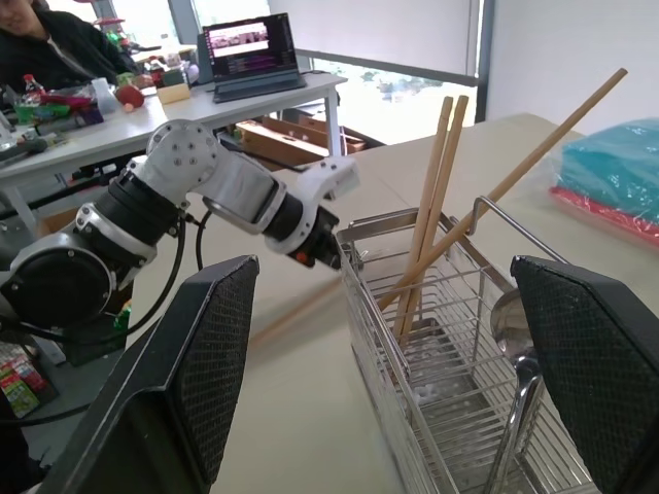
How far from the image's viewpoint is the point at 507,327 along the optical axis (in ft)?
0.62

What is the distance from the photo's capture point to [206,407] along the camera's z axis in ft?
0.22

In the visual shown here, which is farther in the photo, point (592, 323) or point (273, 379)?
point (273, 379)

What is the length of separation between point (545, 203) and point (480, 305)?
0.35m

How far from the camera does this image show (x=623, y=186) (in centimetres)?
48.1

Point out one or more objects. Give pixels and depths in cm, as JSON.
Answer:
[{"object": "person", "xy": [51, 47], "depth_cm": 137.5}]

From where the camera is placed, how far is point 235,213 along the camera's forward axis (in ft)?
1.14

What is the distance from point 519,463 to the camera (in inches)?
10.70

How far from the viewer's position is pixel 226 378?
2.93 inches

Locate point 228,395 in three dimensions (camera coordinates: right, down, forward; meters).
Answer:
(-0.018, 0.028, 0.076)

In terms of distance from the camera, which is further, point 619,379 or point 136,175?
point 136,175

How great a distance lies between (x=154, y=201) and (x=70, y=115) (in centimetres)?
118.3

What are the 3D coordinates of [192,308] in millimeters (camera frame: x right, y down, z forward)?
(-22, 10, 68)

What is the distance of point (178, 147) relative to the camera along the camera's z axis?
309 mm

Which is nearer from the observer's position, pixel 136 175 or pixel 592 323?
pixel 592 323

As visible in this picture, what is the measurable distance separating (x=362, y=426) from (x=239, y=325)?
0.901ft

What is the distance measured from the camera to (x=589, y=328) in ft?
0.23
